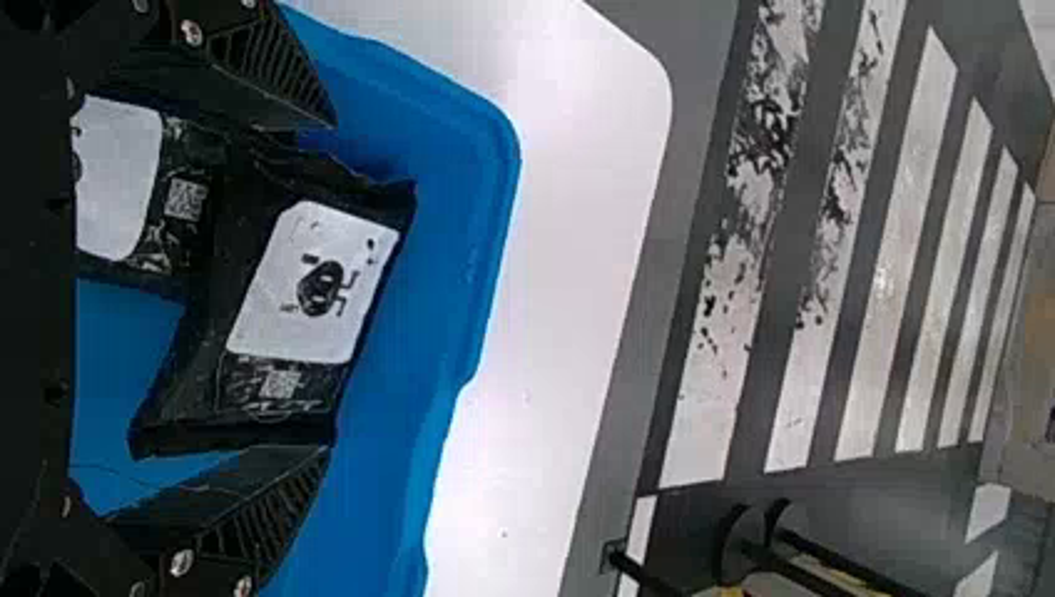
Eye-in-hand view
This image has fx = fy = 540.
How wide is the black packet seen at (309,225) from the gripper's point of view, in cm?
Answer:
About 7.4cm
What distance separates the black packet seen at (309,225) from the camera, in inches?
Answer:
About 8.2in
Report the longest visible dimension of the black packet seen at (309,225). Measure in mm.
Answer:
About 129mm
